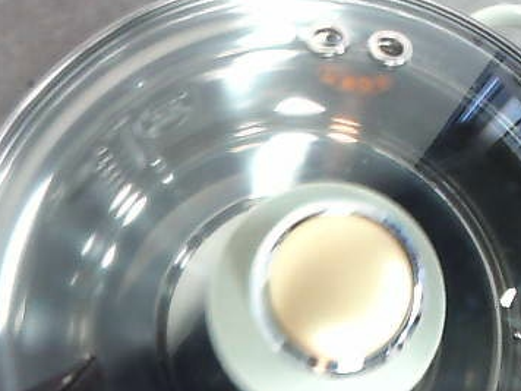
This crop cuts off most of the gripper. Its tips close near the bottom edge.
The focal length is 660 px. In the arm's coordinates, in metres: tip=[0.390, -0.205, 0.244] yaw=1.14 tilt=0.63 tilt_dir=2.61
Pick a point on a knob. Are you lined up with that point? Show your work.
Knob: at (337, 298)
Where the gripper would land if lowered vertically: (315, 389)
Offset right in the picture ≈ 0.004 m
Offset up in the picture ≈ 0.022 m
Picture right, in the arm's axes = (cos(yaw), sin(yaw)) = (cos(1.14), sin(1.14)) = (0.418, 0.909)
Picture up, in the arm's axes = (-sin(yaw), cos(yaw)) = (-0.909, 0.418)
Move = offset right × picture right + offset up × picture up = 0.004 × (0.418, 0.909) + 0.022 × (-0.909, 0.418) = (-0.018, 0.013) m
New position = tip + move = (0.390, -0.205) + (-0.018, 0.013) = (0.372, -0.192) m
Length of the move = √((-0.018)² + 0.013²) = 0.022 m
Lined up (within 0.02 m)? 0.022 ≥ 0.02, so no
